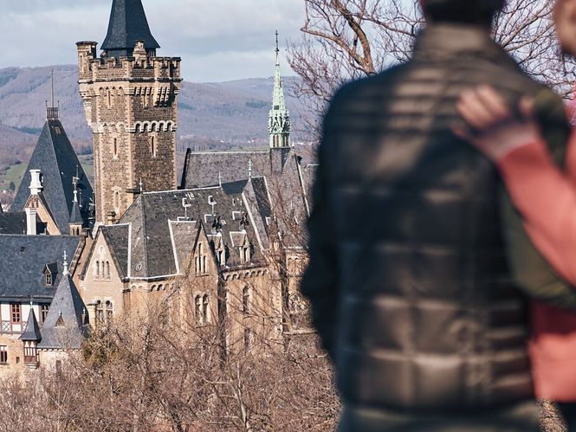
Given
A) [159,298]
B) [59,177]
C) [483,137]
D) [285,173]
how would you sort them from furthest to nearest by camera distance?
[59,177], [285,173], [159,298], [483,137]

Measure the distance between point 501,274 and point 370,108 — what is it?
505 millimetres

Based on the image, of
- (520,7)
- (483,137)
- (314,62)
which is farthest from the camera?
(314,62)

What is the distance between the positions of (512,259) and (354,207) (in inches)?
16.0

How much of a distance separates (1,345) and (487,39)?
5780cm

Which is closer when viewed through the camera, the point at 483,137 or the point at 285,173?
the point at 483,137

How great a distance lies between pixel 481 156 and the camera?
96.3 inches

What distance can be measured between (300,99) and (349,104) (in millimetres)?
12864

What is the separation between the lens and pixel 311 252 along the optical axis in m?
2.92

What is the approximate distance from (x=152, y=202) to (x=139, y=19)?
16117 millimetres

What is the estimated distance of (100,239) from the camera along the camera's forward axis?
49739mm

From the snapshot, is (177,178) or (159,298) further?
(177,178)

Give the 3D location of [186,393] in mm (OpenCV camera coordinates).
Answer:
(-2438, 4268, 26276)

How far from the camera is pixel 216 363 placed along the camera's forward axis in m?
26.1

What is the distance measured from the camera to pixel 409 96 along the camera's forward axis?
259 cm

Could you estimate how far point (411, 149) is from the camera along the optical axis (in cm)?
253

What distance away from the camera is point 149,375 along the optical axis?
28.6m

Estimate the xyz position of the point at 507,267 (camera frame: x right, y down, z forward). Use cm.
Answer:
(50, 12, 250)

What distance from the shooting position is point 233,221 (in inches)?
2101

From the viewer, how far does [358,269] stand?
2.61 meters

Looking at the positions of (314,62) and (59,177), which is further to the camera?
(59,177)

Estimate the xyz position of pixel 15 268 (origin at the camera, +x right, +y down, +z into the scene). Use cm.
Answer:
(-1471, 285, 5871)

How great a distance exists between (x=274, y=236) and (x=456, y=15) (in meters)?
15.4
